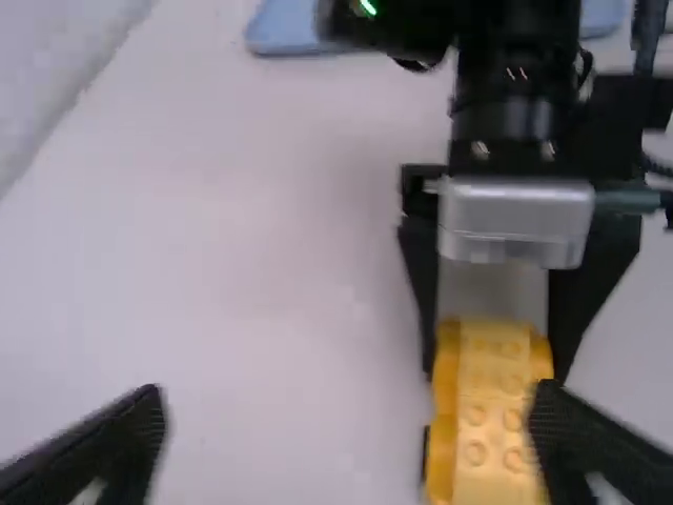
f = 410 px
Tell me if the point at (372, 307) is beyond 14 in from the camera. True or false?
False
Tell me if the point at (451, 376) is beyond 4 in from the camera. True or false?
True
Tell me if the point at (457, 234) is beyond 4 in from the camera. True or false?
True
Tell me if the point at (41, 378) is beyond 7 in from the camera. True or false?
True
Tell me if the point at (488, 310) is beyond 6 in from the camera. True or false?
True
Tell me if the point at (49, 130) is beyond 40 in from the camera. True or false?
False
